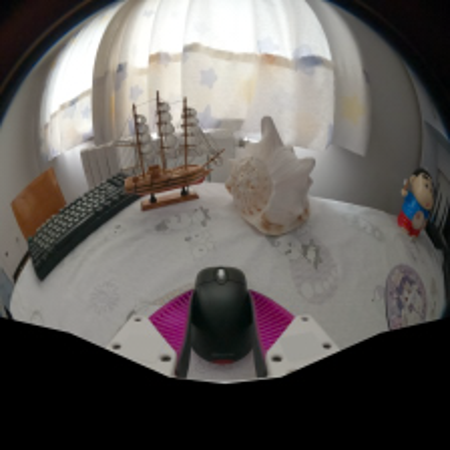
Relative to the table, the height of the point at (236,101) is 9.0 in.
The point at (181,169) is 2.8 in above the table.
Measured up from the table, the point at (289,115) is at 7.9 in.
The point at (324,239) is 0.0 in above the table.
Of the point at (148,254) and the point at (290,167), the point at (148,254) is lower.
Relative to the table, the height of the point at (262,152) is 4.9 in.
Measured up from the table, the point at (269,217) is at 1.1 in.
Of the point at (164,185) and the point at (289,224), the point at (164,185) is higher.
